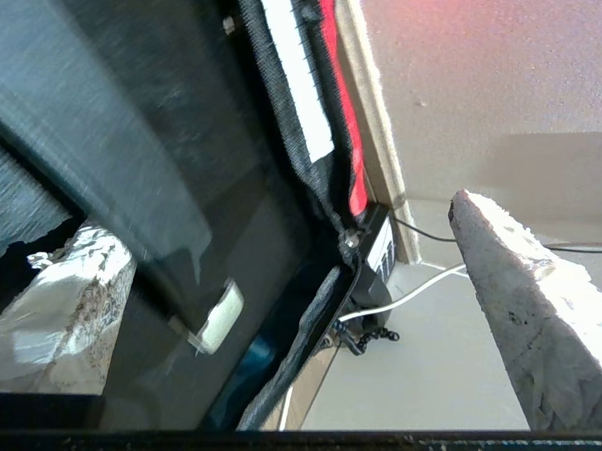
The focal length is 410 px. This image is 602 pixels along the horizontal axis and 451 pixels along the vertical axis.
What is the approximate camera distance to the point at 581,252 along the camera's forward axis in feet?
1.732

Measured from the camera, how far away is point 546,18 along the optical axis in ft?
0.990

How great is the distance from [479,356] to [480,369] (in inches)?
0.80

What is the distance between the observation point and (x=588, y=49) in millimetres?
309

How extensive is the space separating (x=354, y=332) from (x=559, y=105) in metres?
0.465

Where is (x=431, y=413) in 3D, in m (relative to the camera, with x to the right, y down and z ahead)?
(0.198, 0.291, 0.638)

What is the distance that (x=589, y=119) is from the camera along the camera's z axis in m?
0.360

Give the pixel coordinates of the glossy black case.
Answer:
(163, 157)

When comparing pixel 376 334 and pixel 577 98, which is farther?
pixel 376 334

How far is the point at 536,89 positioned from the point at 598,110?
0.163 ft

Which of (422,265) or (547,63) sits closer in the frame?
(547,63)

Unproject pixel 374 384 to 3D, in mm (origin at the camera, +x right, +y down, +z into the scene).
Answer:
(121, 272, 696)

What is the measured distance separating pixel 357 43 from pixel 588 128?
215mm

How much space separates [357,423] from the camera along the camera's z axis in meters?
0.671

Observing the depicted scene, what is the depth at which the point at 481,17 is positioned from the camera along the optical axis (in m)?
0.322

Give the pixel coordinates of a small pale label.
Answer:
[219,314]

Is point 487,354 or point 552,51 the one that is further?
point 487,354

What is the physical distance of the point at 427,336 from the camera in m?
0.706

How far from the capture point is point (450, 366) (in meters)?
0.664
